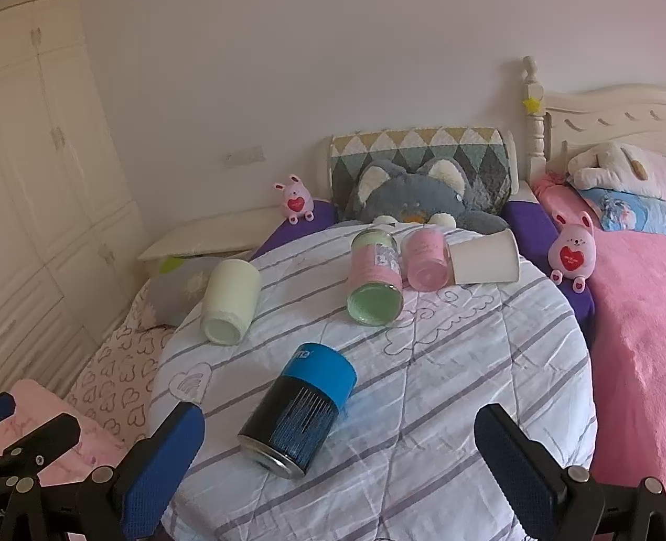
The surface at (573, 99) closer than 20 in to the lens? no
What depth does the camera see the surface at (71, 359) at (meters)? 1.364 m
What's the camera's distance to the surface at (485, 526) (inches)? 6.4 in
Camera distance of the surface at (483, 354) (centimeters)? 30.8 cm
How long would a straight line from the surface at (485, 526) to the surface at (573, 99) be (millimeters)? 1379 mm
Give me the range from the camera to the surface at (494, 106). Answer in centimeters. 105.1 cm
